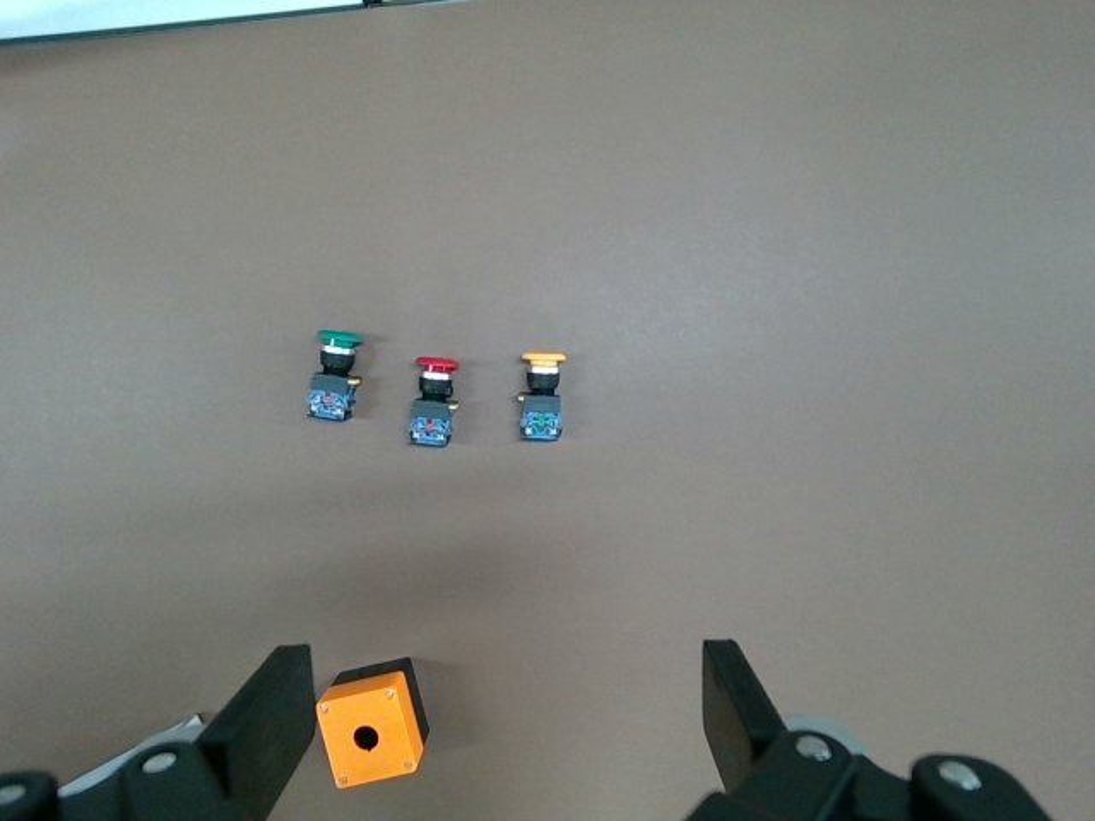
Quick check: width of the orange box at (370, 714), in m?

0.086

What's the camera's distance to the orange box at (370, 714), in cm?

56.1

